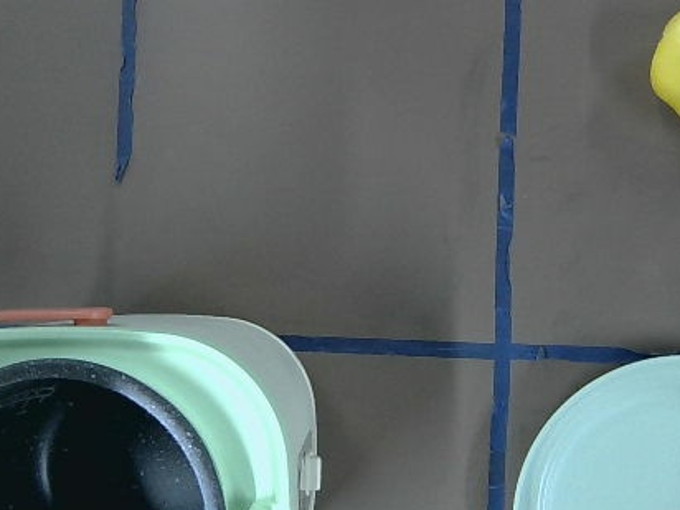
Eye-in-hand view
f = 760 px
### Compute the depth of the surface at 296,129 in camera coordinates. Roughly is fine. Say it as you would aloud.
four hundred eighty-nine millimetres

### Tell me the distance from the viewpoint to the surface at 217,127. Roughly is fine. Say it as you would aloud.
four hundred ninety-four millimetres

### The surface at 278,200 — depth? Roughly is fine. Say it as you would aloud.
four hundred ninety millimetres

